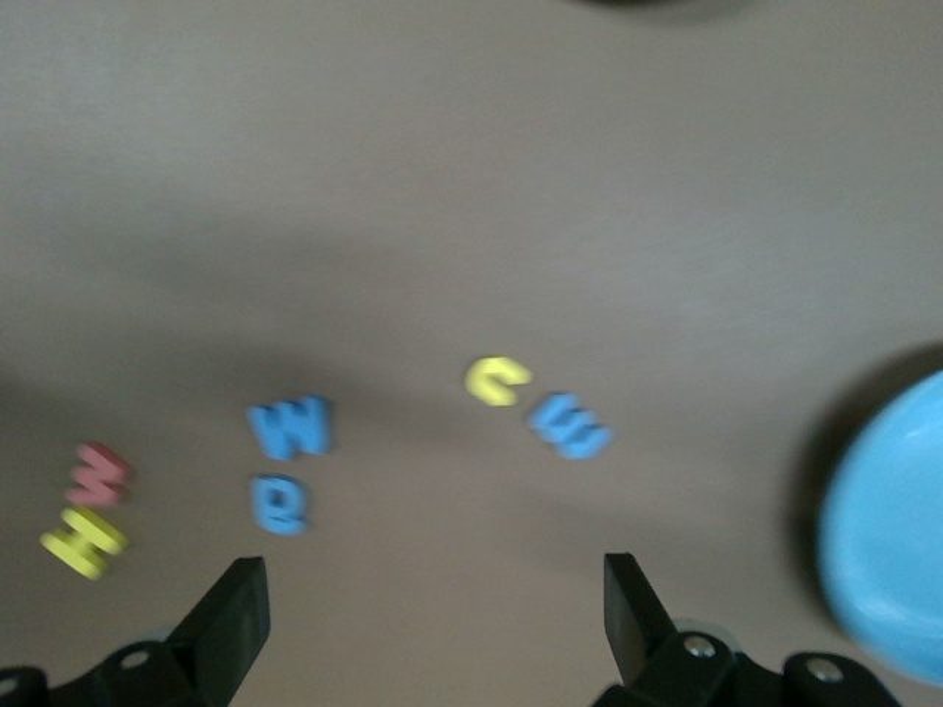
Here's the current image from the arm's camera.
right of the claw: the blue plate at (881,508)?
Yes.

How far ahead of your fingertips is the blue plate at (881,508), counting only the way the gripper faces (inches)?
6.0 in.

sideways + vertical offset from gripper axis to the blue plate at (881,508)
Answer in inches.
9.6 in to the right, then 1.8 in down.

